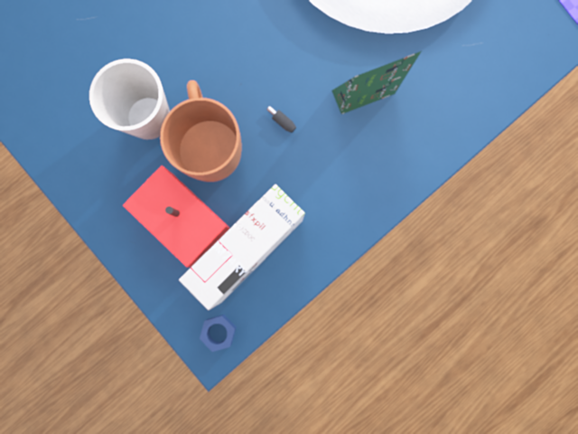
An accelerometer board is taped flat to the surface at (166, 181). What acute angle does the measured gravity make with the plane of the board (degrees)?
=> 90
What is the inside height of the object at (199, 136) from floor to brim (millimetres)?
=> 58
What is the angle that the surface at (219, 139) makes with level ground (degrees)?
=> 0
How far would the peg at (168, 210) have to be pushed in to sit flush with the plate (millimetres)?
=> 30
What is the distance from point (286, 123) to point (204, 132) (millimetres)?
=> 89
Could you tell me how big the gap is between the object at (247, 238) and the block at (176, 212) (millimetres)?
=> 8
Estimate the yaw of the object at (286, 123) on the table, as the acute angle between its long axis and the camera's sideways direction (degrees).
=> 41
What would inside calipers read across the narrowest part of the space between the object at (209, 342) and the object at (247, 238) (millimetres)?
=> 13
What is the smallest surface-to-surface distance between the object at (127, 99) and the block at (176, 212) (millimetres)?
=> 37
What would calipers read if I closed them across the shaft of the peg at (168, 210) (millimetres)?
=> 7
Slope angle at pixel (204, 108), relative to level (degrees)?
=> 87
